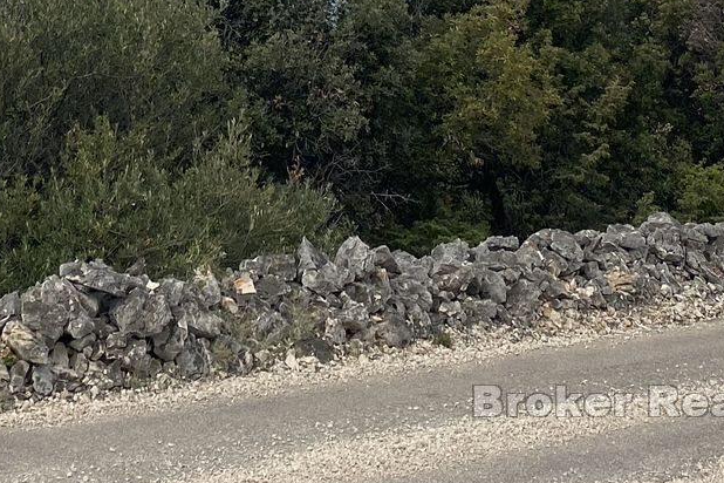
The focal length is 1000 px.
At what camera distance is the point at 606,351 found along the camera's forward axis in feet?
34.0

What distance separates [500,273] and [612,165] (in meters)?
19.1

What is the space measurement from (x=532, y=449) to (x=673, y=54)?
27.6 meters

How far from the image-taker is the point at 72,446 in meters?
7.84

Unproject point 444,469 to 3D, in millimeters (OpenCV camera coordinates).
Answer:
(625, 1720, 7532)

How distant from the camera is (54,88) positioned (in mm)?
14070

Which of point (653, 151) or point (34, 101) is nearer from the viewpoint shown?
point (34, 101)

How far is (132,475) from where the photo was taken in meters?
7.34

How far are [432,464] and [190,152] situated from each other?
32.1 feet

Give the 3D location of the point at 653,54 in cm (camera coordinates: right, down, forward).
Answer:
(902, -579, 3046)

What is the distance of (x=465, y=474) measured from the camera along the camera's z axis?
24.5 feet

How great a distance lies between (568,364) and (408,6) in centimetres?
1913

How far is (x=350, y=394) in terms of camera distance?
9.03 meters

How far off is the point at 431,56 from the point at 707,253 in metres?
14.1

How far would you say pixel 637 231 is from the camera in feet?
41.6

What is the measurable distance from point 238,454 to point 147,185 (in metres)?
6.31

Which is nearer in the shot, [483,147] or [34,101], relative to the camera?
[34,101]

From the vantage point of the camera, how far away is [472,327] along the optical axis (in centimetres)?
1072

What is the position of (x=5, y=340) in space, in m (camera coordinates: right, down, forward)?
(-3.16, 0.88, 8.99)

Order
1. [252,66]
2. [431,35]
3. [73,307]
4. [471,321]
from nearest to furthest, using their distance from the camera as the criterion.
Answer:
[73,307] → [471,321] → [252,66] → [431,35]

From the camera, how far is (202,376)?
931 cm

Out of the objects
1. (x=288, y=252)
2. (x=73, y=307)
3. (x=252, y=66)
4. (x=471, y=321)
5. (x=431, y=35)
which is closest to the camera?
(x=73, y=307)
